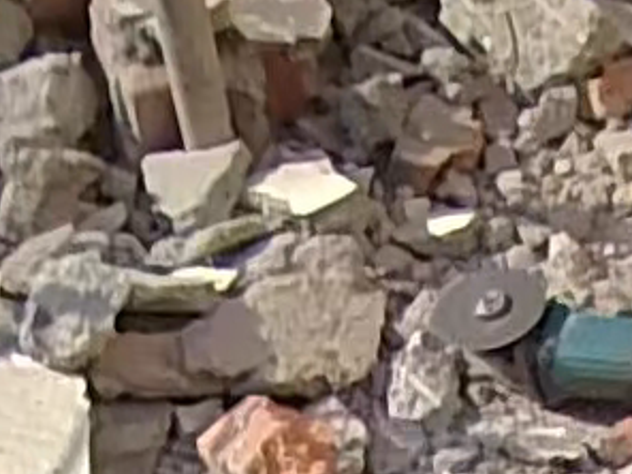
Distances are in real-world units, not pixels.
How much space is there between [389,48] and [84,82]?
30.0 centimetres

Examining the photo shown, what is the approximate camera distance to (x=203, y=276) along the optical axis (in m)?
1.079

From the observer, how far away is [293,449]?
0.929m

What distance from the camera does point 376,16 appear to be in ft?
4.440

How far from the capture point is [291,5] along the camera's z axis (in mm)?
1240

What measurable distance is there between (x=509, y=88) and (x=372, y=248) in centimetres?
26.1

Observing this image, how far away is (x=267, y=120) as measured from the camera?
1.247 m

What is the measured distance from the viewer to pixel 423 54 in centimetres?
128.2

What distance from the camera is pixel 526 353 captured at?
970mm

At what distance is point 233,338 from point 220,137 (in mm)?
221

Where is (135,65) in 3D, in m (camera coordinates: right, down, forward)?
(-0.157, -0.152, 1.198)

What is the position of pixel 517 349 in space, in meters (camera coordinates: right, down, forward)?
(0.150, 0.084, 0.972)

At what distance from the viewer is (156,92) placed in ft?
3.908

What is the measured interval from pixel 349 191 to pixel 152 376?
238 mm

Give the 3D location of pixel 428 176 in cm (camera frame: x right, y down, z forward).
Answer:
(10.1, -5.5, 118.1)

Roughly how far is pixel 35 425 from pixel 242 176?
307 millimetres

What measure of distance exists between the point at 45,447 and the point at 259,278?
0.708 feet

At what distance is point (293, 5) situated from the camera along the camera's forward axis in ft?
4.064
